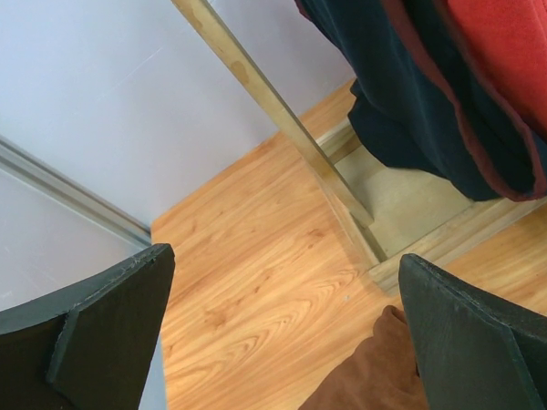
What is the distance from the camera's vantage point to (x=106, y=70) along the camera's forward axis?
1.846ft

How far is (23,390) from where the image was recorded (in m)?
0.068

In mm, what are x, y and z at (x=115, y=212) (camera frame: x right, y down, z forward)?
(-286, 14, 721)

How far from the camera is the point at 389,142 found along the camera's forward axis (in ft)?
1.637

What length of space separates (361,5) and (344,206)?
0.879 feet

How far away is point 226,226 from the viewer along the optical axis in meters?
0.653

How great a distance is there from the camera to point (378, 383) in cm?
34.4

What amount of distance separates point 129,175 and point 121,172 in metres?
0.014

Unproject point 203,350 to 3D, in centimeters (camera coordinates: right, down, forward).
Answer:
(-9.6, 20.2, 54.6)

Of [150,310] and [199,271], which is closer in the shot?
[150,310]

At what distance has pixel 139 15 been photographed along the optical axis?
526 millimetres

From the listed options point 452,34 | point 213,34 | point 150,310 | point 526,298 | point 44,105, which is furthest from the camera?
point 44,105

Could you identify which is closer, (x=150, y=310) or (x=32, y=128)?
(x=150, y=310)

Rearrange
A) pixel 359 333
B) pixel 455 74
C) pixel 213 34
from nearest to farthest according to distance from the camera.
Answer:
pixel 455 74
pixel 213 34
pixel 359 333

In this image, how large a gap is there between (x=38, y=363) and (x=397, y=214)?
458 millimetres

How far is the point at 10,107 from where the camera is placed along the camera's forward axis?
0.562m

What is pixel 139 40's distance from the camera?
21.56 inches

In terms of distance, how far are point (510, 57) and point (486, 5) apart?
0.128ft

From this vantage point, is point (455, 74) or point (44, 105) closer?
point (455, 74)

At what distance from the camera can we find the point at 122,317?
106mm

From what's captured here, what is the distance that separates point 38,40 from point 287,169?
1.257 feet

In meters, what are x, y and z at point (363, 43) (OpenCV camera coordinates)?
(0.063, -0.113, 0.273)

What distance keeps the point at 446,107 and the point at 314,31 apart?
398mm
